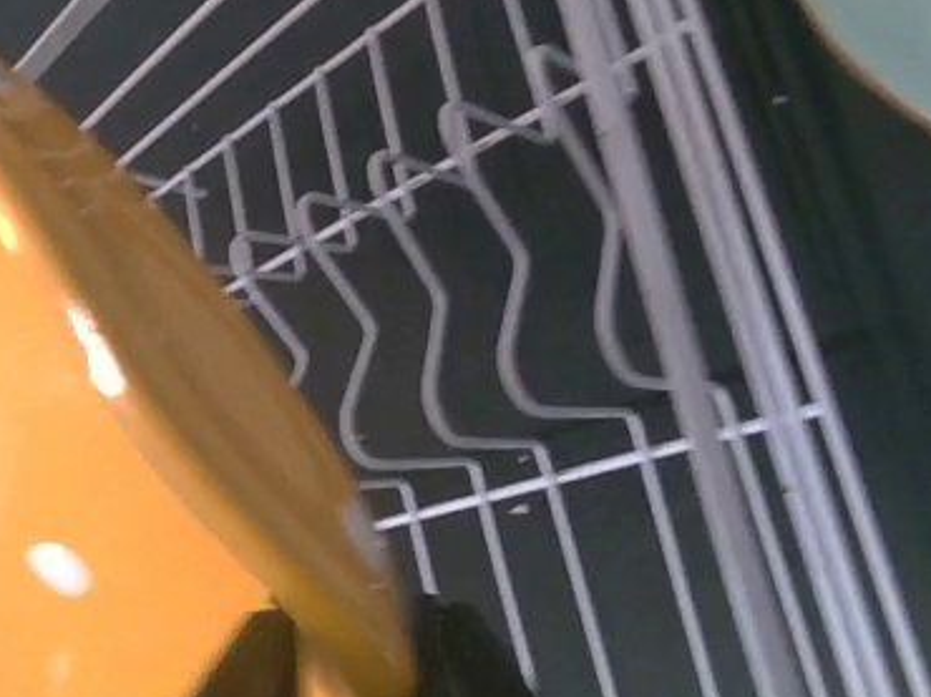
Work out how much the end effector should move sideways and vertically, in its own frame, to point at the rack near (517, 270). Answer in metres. right 0.056 m / down 0.061 m
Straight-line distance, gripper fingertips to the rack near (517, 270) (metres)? around 0.249 m
